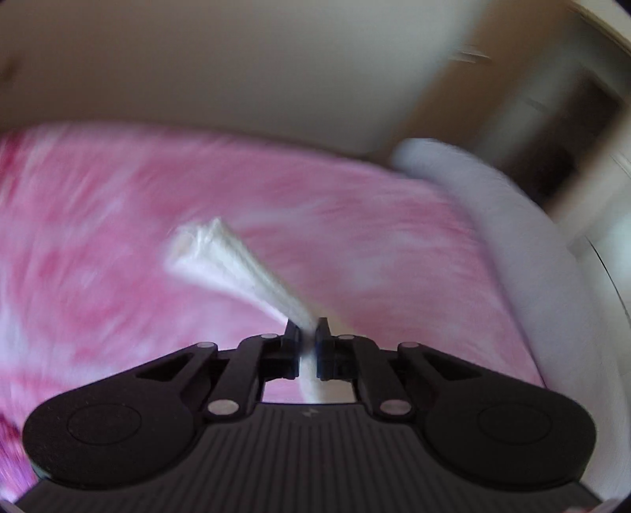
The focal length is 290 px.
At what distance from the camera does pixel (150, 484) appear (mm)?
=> 34 millimeters.
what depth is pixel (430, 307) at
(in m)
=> 0.393 meters.
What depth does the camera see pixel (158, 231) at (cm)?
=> 22.6 centimeters.
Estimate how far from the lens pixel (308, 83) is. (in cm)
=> 113.7 centimeters.
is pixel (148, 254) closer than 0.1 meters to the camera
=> No.
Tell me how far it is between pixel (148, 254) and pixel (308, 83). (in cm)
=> 121.7 centimeters.
